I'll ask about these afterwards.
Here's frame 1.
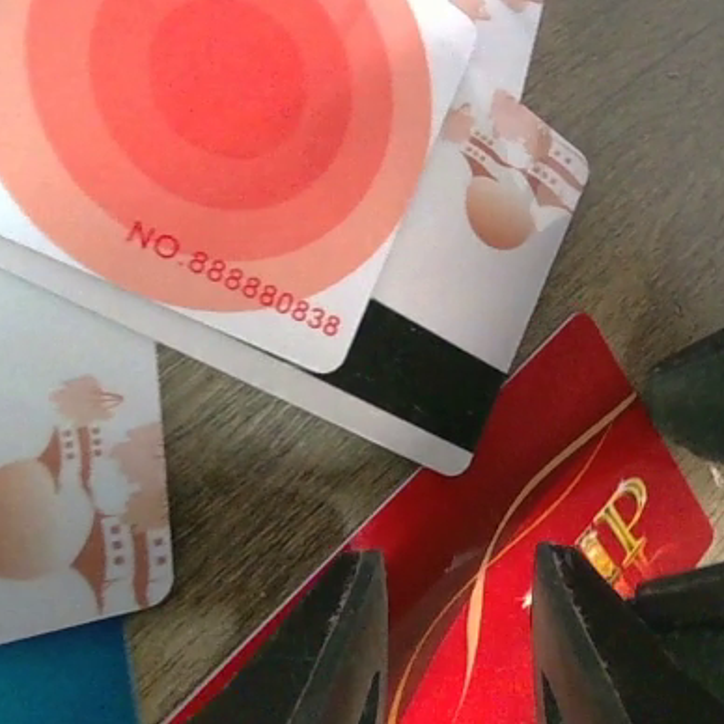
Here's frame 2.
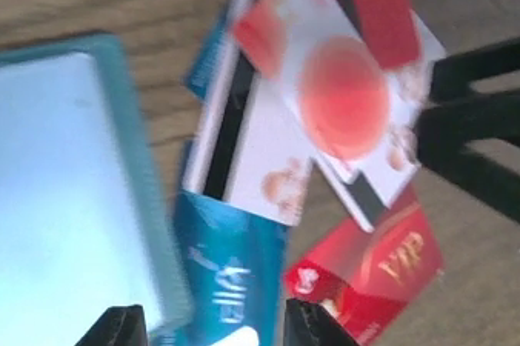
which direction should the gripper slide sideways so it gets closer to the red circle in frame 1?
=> Left.
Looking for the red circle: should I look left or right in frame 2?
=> Right.
